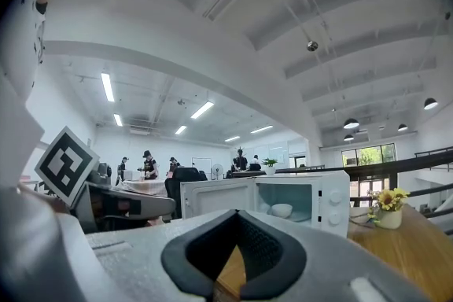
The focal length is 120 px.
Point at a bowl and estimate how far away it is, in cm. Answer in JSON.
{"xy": [281, 210], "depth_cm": 52.3}
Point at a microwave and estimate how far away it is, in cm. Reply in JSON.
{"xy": [333, 201], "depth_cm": 32.7}
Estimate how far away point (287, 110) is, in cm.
291.8
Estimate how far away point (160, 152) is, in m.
5.271
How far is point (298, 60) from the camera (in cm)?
258.2
